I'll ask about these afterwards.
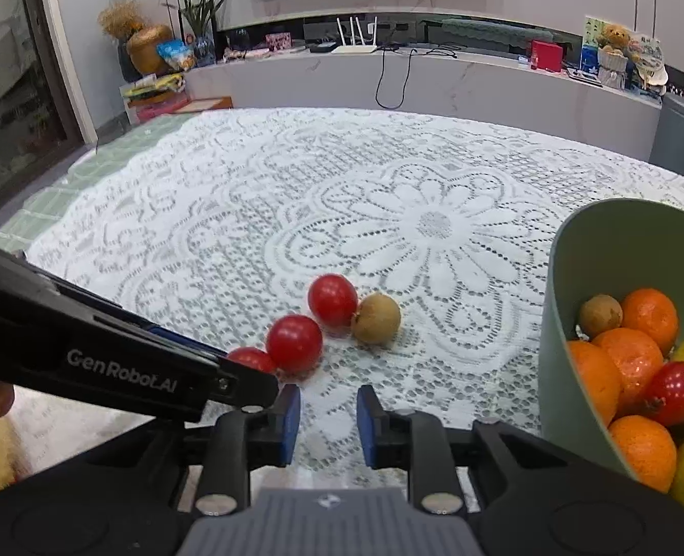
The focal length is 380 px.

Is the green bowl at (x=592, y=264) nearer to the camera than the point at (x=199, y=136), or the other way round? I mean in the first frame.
The nearer to the camera, of the point at (x=199, y=136) and the green bowl at (x=592, y=264), is the green bowl at (x=592, y=264).
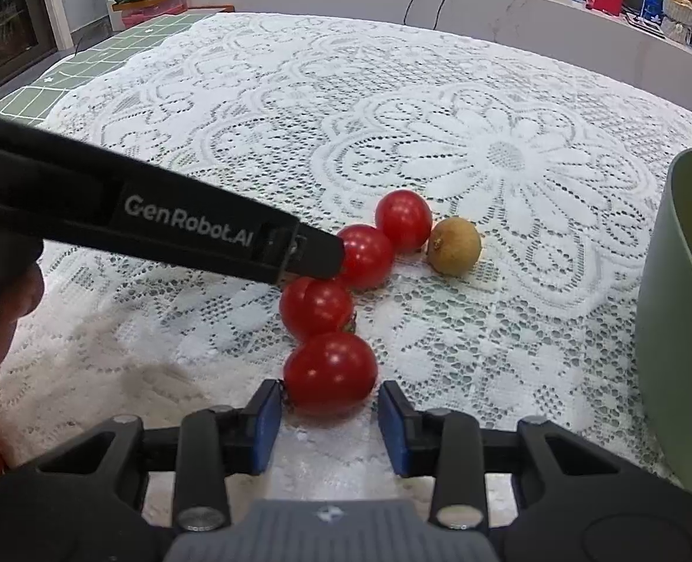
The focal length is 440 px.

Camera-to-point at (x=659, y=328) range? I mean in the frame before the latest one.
The camera sees the point at (x=659, y=328) at a depth of 156 millimetres.
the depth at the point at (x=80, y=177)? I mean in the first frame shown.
The distance between the camera and the point at (x=80, y=177) comes out to 482 millimetres.
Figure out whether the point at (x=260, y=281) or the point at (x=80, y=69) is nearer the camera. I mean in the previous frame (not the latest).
Comparing the point at (x=80, y=69) and the point at (x=260, y=281), the smaller distance from the camera belongs to the point at (x=260, y=281).
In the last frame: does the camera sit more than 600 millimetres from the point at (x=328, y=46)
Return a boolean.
false
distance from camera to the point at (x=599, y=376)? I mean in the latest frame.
Along the camera's viewing axis, the point at (x=599, y=376) is 174 millimetres out.
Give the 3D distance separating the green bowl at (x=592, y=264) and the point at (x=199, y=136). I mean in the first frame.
The direct distance between the green bowl at (x=592, y=264) and the point at (x=199, y=136) works out to 536 millimetres.
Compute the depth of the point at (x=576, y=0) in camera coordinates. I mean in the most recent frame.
In camera coordinates, the point at (x=576, y=0) has a depth of 1264 millimetres.
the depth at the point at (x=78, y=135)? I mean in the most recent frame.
The camera depth at the point at (x=78, y=135) is 328 millimetres.
